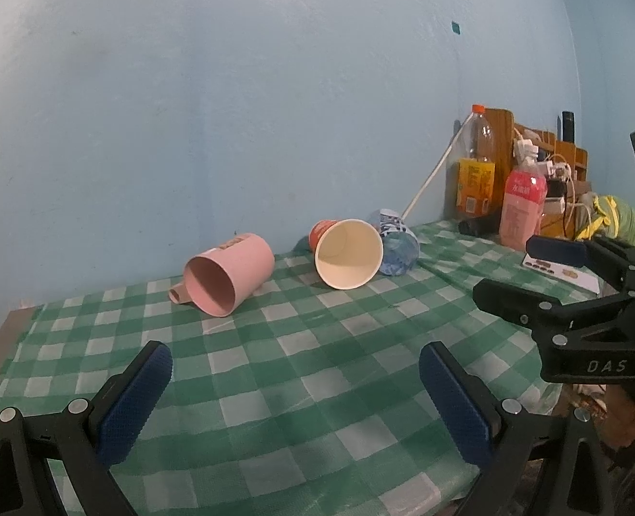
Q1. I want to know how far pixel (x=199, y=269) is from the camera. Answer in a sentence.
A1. From the lens, pixel (x=199, y=269) is about 13 in away.

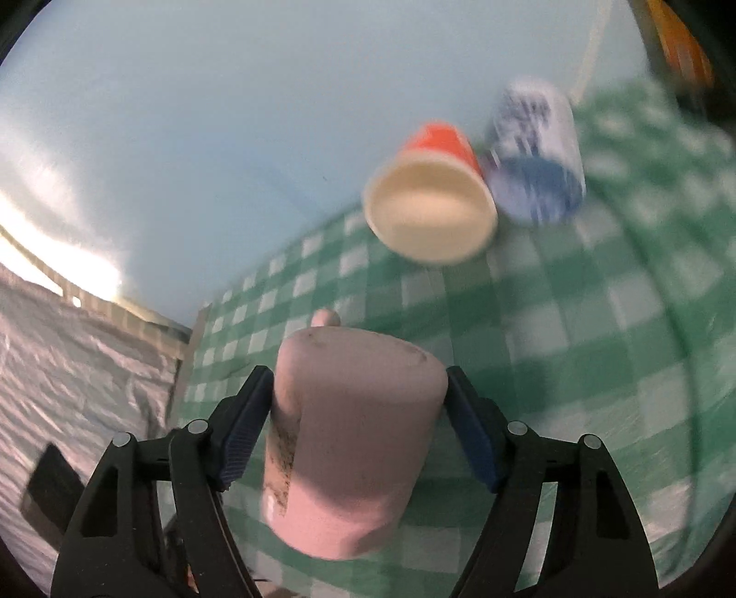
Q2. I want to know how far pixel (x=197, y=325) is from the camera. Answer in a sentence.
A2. From the lens, pixel (x=197, y=325) is about 20 in away.

